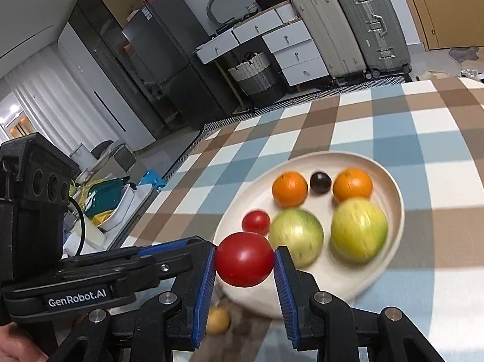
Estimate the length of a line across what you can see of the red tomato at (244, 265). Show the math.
Physical size ~ 3.2 cm
Edges: (244, 231), (244, 287)
Size in the image = 287 - 231 = 56 px
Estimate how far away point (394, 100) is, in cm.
36.5
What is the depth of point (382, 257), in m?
0.180
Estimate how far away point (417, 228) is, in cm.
19.2
